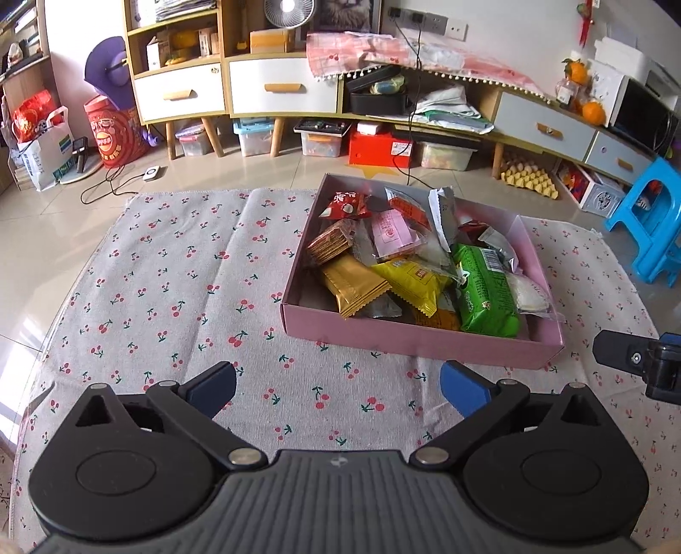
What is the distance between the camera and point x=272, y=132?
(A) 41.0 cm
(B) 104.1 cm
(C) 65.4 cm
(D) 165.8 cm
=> B
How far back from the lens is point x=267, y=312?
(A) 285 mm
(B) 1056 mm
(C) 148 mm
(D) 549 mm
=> A
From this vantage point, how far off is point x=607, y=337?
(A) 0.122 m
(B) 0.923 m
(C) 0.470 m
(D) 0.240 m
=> A
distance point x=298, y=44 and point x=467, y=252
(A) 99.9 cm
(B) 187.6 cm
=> A
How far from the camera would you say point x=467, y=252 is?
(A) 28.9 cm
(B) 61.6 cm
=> A
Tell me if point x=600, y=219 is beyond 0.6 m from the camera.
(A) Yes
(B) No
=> A
